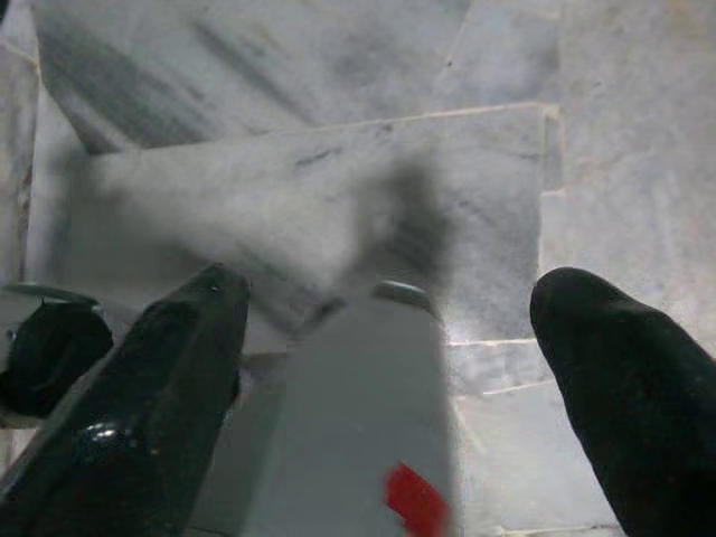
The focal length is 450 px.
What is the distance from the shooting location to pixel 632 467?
0.067 metres

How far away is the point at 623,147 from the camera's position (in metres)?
0.591

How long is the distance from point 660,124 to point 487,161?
224 millimetres

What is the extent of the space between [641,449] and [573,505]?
0.647m

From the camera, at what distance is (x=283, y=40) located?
2.150 ft

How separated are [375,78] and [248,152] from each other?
0.686ft

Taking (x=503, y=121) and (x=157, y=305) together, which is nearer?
(x=157, y=305)

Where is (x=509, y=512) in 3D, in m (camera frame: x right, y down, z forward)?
(0.202, 0.336, 0.603)

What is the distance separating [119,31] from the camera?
693mm

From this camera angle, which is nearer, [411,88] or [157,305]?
[157,305]

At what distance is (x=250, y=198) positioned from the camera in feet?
2.163

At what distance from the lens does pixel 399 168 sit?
0.628 m

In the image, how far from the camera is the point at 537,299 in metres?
0.100

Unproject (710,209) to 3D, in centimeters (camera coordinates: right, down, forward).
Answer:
(45.0, -6.6, 57.7)

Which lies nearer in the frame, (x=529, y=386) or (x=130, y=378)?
(x=130, y=378)

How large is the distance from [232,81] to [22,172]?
369 mm

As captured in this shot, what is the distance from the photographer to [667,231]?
583 mm

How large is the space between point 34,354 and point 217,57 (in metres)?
0.487

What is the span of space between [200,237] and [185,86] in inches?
8.98

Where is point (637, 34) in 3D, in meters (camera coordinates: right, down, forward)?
(0.366, -0.298, 0.593)

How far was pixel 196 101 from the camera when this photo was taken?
0.674 metres
